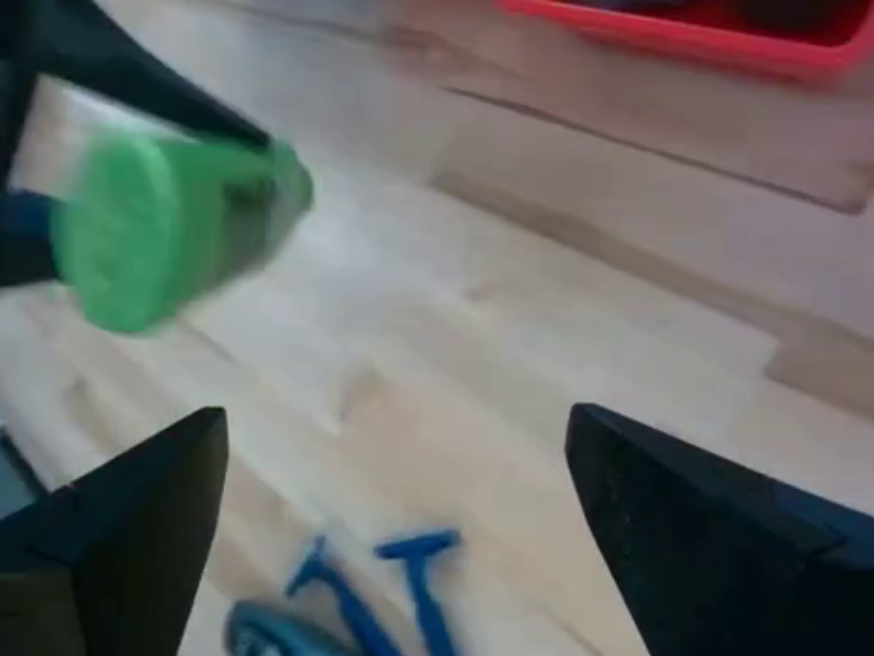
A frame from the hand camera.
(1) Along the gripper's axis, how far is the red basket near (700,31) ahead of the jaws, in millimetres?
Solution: 98 millimetres
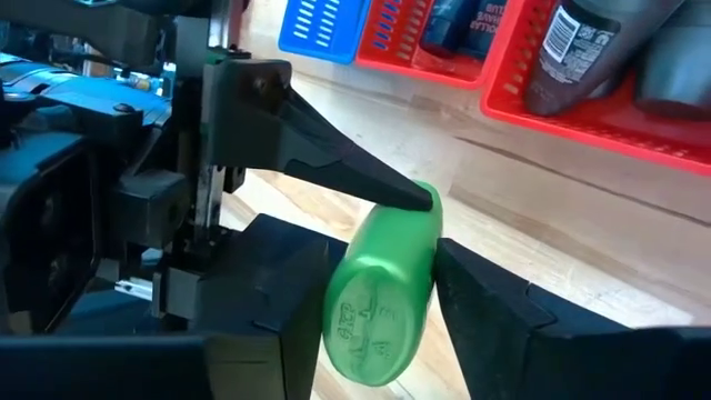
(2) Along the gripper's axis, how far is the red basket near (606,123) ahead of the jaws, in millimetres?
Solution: 114 millimetres
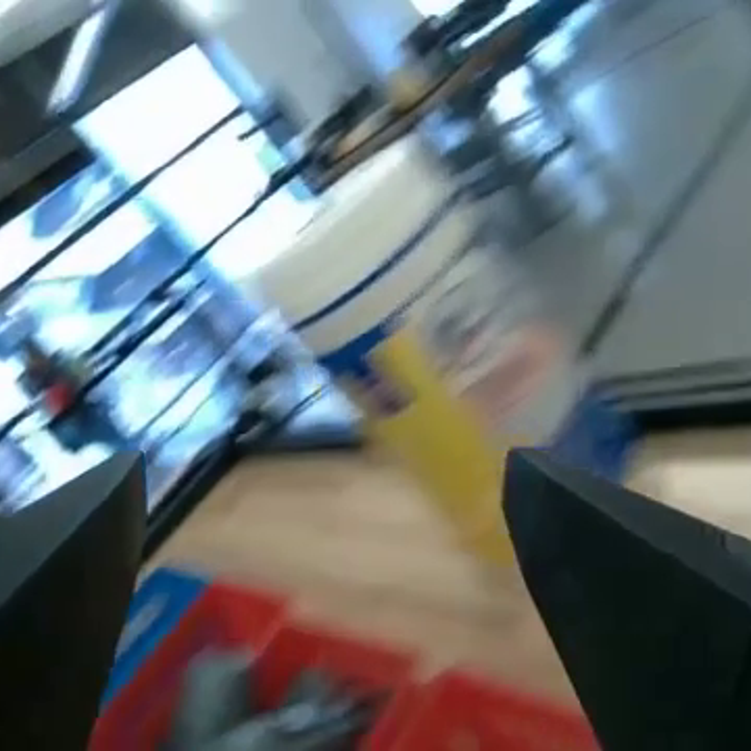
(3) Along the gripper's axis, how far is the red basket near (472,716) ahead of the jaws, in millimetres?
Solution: 98 millimetres
